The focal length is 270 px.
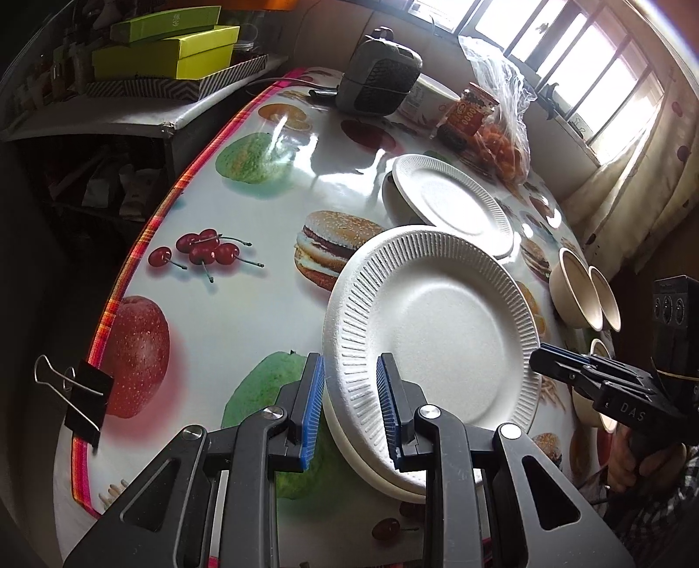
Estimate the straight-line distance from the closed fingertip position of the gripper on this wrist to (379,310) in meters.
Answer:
0.038

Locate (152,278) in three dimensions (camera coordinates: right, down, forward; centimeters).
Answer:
(-13.5, -1.1, 14.9)

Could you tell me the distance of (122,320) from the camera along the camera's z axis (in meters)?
0.130

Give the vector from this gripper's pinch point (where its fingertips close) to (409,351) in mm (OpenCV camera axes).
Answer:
(36, -1, 21)

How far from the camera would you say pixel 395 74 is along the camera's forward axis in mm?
284

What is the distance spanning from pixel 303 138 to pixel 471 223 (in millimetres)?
224

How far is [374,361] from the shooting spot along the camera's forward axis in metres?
0.137

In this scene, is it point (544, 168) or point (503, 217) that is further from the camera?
point (544, 168)

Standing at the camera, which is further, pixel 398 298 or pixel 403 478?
pixel 398 298

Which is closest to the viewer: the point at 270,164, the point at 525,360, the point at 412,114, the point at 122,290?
the point at 122,290

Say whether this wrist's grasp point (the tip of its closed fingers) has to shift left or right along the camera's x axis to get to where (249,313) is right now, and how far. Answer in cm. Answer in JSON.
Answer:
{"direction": "left", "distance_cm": 6.3}

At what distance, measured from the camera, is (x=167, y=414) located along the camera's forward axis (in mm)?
119

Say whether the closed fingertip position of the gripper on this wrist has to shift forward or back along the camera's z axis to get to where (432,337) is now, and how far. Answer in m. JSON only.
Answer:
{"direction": "forward", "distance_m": 0.030}

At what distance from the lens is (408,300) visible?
0.544 ft

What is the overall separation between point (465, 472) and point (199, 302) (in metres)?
0.167

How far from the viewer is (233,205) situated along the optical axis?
19.8cm

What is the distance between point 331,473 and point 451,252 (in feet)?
0.555

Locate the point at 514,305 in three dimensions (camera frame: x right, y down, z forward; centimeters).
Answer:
(13.4, 1.0, 18.7)

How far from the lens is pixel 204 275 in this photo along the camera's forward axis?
0.164 meters

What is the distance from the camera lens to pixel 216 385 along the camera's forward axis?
138 mm

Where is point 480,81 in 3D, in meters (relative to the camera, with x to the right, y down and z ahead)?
(0.261, -0.417, 0.355)

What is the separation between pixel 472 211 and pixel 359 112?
0.222 meters

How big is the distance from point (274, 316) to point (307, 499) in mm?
118

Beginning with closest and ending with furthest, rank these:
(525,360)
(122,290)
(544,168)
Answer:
(122,290) < (525,360) < (544,168)

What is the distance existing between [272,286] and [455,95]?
1.664 feet

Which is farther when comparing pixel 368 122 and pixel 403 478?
pixel 368 122

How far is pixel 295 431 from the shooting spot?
0.244ft
